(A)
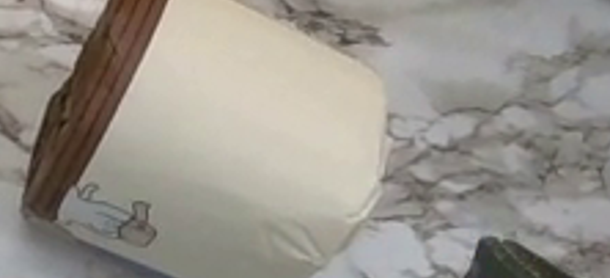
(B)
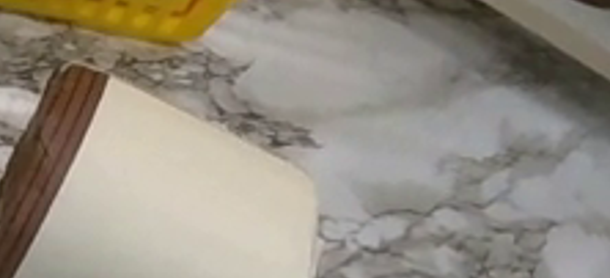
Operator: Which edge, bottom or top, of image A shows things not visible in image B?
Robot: Bottom
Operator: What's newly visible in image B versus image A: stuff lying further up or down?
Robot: Up
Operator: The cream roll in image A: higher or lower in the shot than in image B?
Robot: Higher
